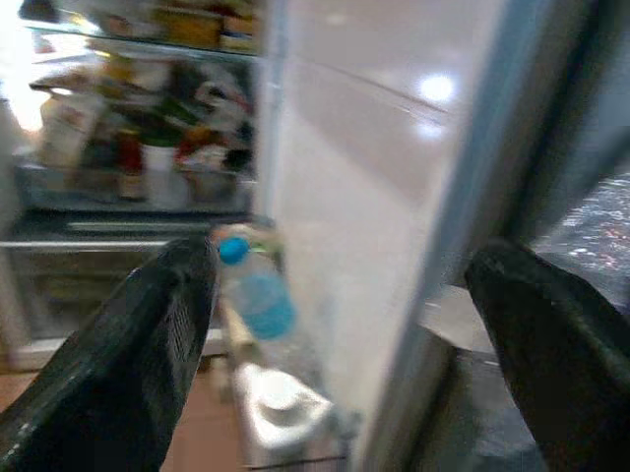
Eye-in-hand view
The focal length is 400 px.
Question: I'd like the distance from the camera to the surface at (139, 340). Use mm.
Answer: 61mm

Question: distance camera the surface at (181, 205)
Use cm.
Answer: 92.7cm

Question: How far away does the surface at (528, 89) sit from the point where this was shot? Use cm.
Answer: 20.9cm

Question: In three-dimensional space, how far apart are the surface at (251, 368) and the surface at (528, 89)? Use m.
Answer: 0.409m

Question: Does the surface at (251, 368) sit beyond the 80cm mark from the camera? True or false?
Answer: False

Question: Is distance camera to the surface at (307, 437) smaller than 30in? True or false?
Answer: True

